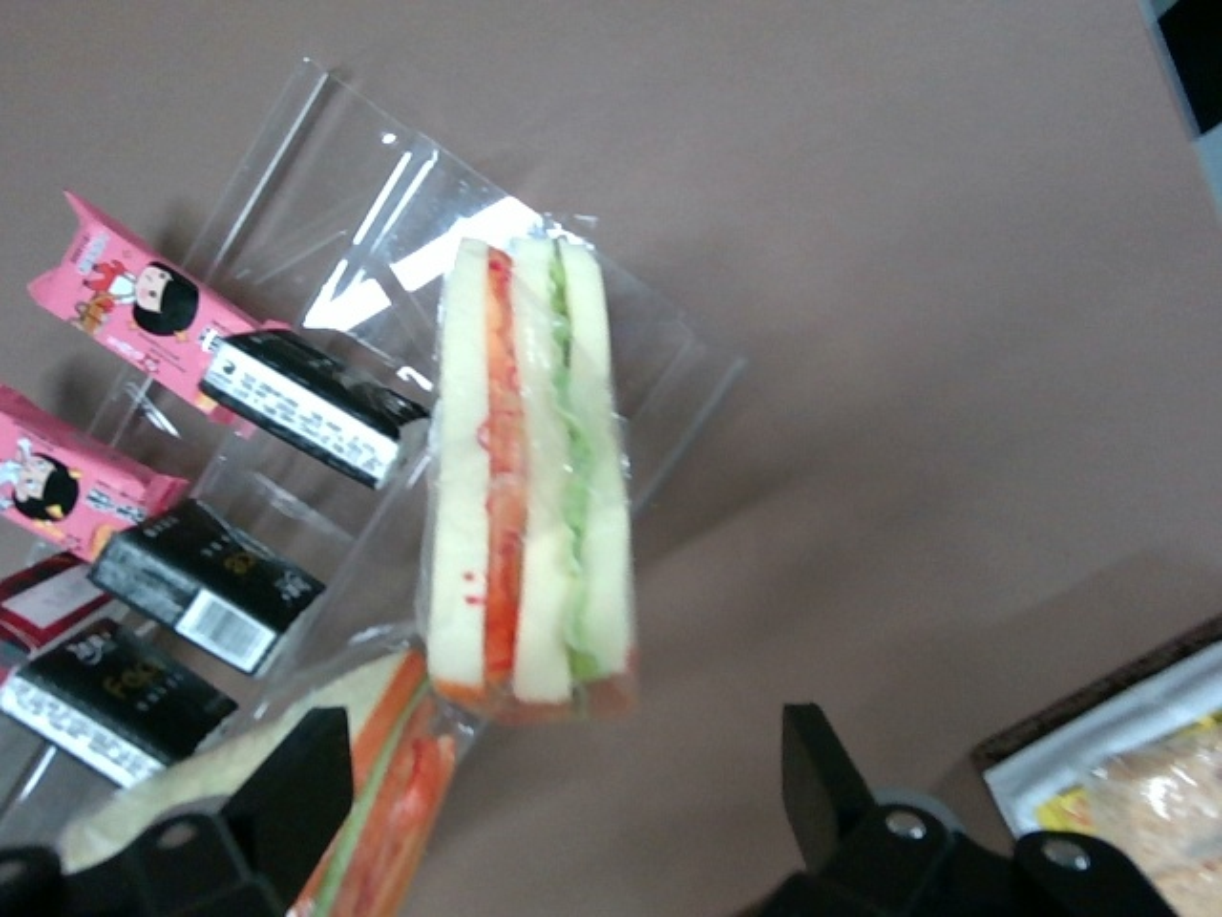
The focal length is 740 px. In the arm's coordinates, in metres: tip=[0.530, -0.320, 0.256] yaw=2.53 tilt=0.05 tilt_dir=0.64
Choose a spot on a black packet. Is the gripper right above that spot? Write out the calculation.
Black packet: at (184, 568)
Going straight down, the gripper lands at: (577, 687)
Gap right in the picture ≈ -0.159 m
Gap up in the picture ≈ -0.007 m (measured parallel to the ground, though from here the point appears above the landing spot)
Picture right, in the arm's axes = (cos(yaw), sin(yaw)) = (cos(2.53), sin(2.53)) = (-0.819, 0.574)
Picture up, in the arm's axes = (-sin(yaw), cos(yaw)) = (-0.574, -0.819)
Move = gap right · picture right + gap up · picture up = -0.159 · (-0.819, 0.574) + (-0.007) · (-0.574, -0.819) = (0.134, -0.086) m
New position = tip + move = (0.530, -0.320) + (0.134, -0.086) = (0.664, -0.406) m
Length of the move = √(0.134² + (-0.086)²) = 0.159 m
Lined up (within 0.02 m)? 0.159 ≥ 0.02, so no
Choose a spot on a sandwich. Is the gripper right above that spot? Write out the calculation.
Sandwich: at (527, 629)
Going straight down, the gripper lands at: (577, 687)
Gap right in the picture ≈ -0.011 m
Gap up in the picture ≈ 0.013 m
Picture right, in the arm's axes = (cos(yaw), sin(yaw)) = (cos(2.53), sin(2.53)) = (-0.819, 0.574)
Picture up, in the arm's axes = (-sin(yaw), cos(yaw)) = (-0.574, -0.819)
Move = gap right · picture right + gap up · picture up = -0.011 · (-0.819, 0.574) + 0.013 · (-0.574, -0.819) = (0.002, -0.017) m
New position = tip + move = (0.530, -0.320) + (0.002, -0.017) = (0.532, -0.337) m
Length of the move = √(0.002² + (-0.017)²) = 0.017 m
Lined up (within 0.02 m)? 0.017 < 0.02, so yes
